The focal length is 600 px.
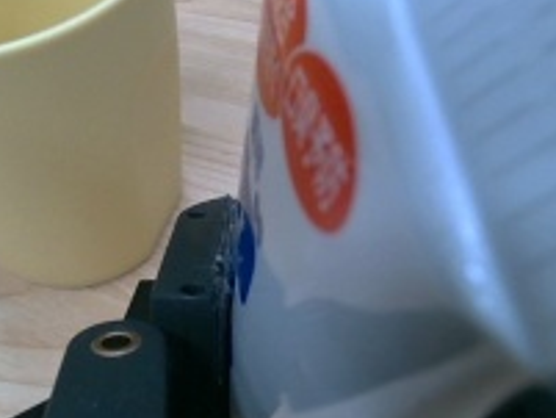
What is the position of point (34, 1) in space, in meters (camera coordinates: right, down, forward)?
(-0.076, -0.065, 0.188)

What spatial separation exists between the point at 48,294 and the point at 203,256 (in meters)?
0.13

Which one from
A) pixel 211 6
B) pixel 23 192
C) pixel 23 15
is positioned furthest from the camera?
pixel 211 6

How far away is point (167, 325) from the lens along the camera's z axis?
0.08m

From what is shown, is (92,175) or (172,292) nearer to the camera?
(172,292)

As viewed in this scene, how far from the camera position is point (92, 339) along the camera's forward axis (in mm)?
73

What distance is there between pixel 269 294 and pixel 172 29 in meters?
0.10

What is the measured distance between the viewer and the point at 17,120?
126mm

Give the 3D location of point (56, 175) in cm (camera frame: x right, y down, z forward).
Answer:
(-5.4, -0.8, 14.5)

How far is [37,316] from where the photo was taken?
0.625 feet

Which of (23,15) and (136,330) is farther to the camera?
(23,15)

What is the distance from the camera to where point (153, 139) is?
0.17m

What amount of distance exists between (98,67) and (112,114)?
0.59 inches

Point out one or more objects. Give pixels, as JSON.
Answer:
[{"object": "white tube", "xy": [452, 173]}]

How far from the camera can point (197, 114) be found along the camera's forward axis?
0.804ft

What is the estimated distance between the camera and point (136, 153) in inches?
6.33

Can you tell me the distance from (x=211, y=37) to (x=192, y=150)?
0.07 metres

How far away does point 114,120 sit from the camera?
0.14 meters
